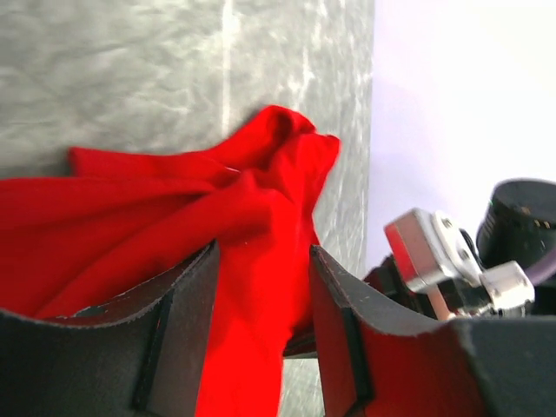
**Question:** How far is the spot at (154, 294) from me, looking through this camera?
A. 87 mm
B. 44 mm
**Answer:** A. 87 mm

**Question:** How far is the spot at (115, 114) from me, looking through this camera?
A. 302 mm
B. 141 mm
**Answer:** B. 141 mm

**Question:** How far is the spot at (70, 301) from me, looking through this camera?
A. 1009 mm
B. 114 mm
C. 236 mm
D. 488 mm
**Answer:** B. 114 mm

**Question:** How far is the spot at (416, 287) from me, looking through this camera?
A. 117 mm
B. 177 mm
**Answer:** B. 177 mm

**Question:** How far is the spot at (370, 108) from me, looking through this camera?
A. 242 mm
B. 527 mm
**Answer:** B. 527 mm

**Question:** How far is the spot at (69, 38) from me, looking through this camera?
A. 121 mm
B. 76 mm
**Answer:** A. 121 mm

